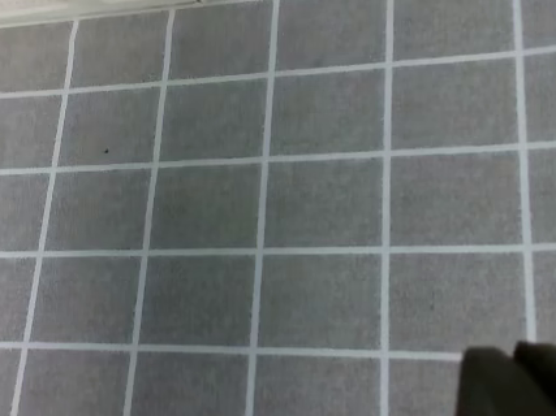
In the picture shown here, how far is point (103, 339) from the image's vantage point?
30.3 centimetres

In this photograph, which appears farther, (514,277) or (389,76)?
(389,76)

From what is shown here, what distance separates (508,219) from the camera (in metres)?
0.289

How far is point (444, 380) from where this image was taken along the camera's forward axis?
0.897ft

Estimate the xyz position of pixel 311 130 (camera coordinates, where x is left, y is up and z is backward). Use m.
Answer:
(-0.013, 0.031, -0.318)

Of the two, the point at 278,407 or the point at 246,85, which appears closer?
the point at 278,407

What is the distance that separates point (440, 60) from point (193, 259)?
0.123 meters

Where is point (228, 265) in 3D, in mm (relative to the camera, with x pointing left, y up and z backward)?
(19, -22, -304)

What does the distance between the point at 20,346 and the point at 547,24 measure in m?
0.239

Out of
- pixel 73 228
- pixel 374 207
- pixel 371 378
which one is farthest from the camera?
pixel 73 228

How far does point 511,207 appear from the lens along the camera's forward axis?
29.1cm

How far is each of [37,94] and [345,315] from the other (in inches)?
6.83

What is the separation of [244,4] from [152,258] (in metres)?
0.118

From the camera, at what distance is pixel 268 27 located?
13.37 inches

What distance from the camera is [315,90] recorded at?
1.063 feet

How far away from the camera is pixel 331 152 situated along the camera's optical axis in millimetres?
313

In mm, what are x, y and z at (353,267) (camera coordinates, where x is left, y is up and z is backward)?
(-28, -22, -294)

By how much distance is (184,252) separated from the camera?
310mm

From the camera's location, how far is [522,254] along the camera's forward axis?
28.4cm

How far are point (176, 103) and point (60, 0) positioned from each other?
0.077 m

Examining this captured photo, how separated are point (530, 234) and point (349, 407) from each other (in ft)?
0.286

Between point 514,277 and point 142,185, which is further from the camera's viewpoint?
point 142,185

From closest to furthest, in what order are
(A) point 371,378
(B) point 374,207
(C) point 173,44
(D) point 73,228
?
(A) point 371,378 < (B) point 374,207 < (D) point 73,228 < (C) point 173,44
